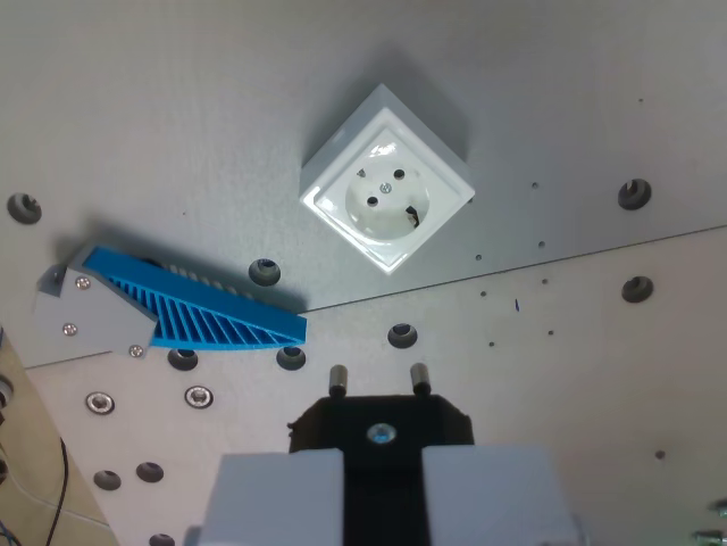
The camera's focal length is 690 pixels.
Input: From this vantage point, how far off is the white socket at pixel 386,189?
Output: Approximately 33.9 centimetres.
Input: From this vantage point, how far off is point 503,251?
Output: Approximately 39.0 centimetres.
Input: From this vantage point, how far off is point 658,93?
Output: Approximately 35.0 centimetres.
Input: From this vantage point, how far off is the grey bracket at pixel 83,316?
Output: Approximately 36.4 centimetres.
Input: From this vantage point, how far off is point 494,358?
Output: Approximately 42.5 centimetres.
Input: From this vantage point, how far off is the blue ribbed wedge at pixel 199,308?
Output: Approximately 36.9 centimetres.
